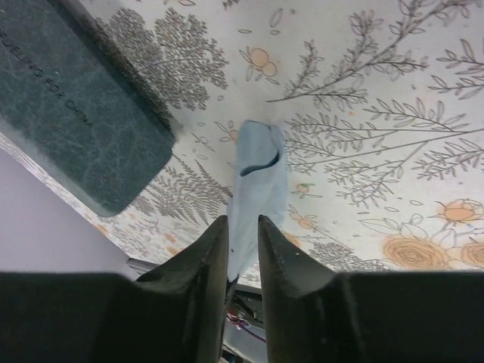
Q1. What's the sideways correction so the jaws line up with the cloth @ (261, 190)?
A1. right by 13 millimeters

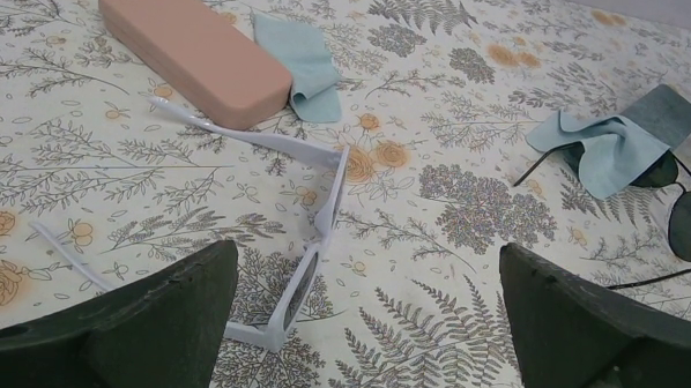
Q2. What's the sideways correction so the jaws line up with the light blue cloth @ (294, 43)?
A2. left by 75 millimeters

